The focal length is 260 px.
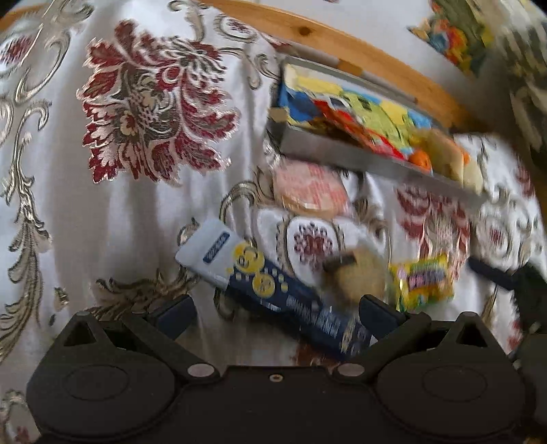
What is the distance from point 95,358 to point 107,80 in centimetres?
17.4

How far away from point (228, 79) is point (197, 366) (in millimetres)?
239

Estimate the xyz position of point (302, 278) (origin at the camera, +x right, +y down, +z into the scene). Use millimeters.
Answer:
(20, 33, 195)

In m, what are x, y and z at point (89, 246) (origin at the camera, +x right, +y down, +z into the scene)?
(-0.109, 0.006, 0.120)

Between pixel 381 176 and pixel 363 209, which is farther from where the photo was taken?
pixel 381 176

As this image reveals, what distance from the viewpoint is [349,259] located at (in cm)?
19.5

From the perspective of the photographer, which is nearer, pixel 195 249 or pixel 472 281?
pixel 195 249

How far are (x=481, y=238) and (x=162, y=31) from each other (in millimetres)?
470

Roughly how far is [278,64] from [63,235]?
1.069ft

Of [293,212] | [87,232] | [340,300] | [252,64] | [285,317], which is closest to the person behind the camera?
[87,232]

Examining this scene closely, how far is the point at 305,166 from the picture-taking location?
25.9 cm

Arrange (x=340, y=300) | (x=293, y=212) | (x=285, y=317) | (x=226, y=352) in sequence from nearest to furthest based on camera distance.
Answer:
1. (x=226, y=352)
2. (x=285, y=317)
3. (x=340, y=300)
4. (x=293, y=212)

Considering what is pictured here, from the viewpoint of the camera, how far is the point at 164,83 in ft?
0.553

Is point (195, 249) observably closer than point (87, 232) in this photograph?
No

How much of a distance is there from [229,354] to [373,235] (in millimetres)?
167

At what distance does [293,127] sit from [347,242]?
4.88 inches

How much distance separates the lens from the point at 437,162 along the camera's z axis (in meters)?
0.303

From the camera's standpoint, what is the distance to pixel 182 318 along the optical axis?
11.8 centimetres

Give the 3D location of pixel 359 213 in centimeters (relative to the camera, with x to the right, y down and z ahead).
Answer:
(8.7, -2.4, 25.7)

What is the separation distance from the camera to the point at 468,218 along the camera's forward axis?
1.010 ft

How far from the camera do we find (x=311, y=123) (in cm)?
24.1

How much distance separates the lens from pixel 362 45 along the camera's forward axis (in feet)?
1.147

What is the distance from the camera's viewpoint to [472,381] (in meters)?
0.042
